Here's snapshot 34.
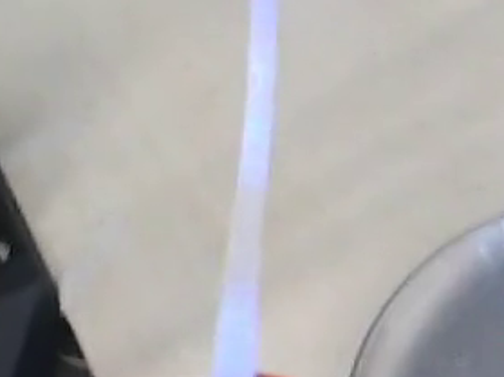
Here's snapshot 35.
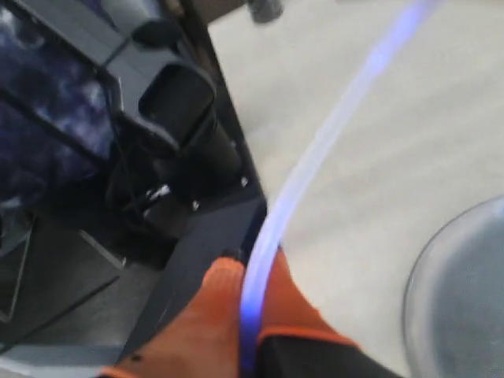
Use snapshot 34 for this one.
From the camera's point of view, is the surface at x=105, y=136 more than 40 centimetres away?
Yes.
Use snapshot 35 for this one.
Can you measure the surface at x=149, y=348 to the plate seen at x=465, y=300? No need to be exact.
35 centimetres.
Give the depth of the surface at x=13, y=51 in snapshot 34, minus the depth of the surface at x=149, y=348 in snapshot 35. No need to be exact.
63 centimetres.
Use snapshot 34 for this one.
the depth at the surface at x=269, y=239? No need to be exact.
51 centimetres.
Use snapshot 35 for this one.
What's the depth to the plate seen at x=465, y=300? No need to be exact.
34 centimetres.
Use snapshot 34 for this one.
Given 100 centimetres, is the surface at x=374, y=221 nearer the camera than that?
Yes.
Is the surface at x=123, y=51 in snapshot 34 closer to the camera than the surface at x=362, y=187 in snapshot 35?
No.
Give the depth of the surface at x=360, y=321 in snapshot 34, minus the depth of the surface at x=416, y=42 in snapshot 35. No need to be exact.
-12 centimetres.
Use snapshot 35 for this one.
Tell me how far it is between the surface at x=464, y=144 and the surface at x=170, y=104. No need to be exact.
33 centimetres.
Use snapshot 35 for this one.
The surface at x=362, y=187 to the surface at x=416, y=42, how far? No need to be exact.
26 centimetres.
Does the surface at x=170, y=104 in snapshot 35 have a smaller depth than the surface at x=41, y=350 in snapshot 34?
Yes.
